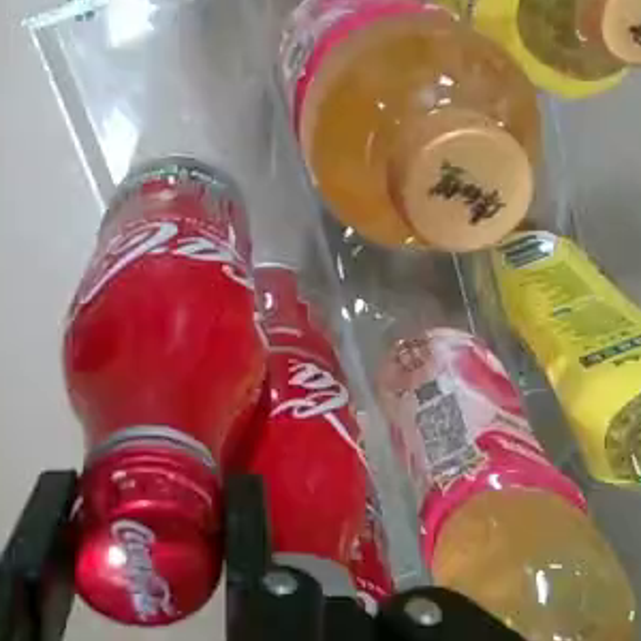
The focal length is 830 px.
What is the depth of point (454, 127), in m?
0.179
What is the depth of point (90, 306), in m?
0.196
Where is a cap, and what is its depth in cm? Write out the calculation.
Location: (458, 169)
Endpoints: (409, 129), (510, 230)
Size in the image = √((510 - 409)² + (230 - 129)²) = 143 px
Real size ≈ 3.2 cm
Depth = focal length · real size / size in the image = 830 · 3.2 / 143 = 18.6 cm
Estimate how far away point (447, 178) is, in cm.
18.1
